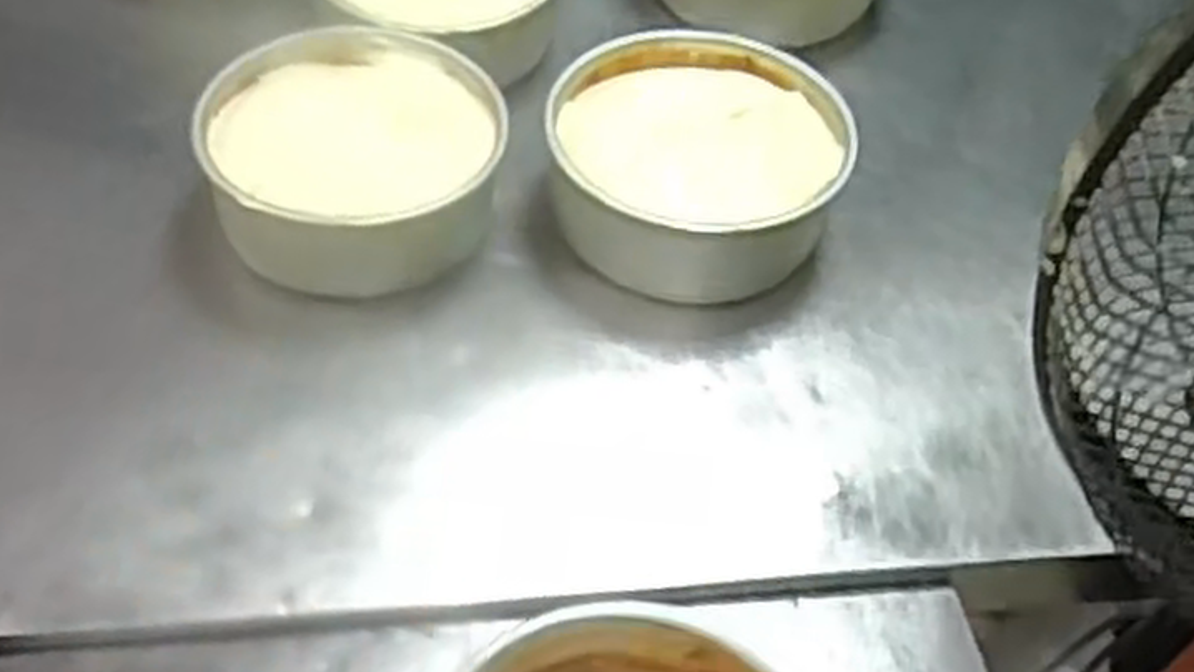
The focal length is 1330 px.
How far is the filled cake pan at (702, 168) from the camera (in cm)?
83.8
